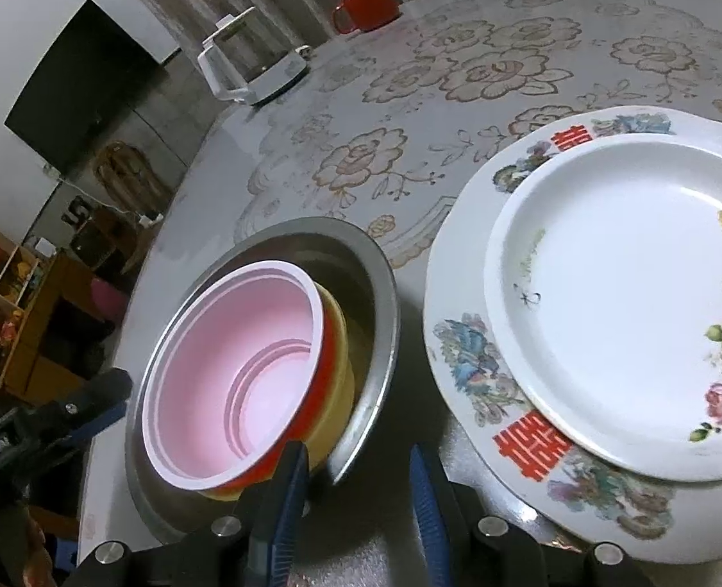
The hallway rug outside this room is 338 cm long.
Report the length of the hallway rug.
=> The hallway rug is 338 cm long.
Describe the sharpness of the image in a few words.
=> Slightly soft and grainy
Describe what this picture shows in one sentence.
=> A black gripper is held over a table with a floral pattern, where nested plastic bowls sit in a metal basin beside two stacked decorated white plates.
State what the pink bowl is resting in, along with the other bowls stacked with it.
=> The pink bowl and the bowls stacked with it are in a metal basin.
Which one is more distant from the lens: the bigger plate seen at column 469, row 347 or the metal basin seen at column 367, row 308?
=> The metal basin sits farther back.
